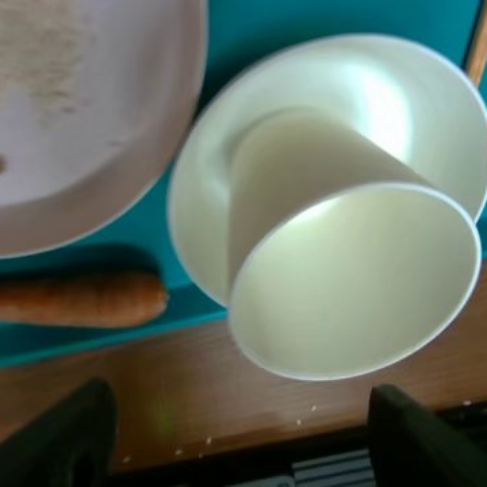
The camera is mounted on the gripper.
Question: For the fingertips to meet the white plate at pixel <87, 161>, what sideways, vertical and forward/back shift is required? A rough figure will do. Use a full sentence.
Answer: For the tool tip to get to the white plate at pixel <87, 161>, move it 7 centimetres to the left, 2 centimetres up and 11 centimetres forward.

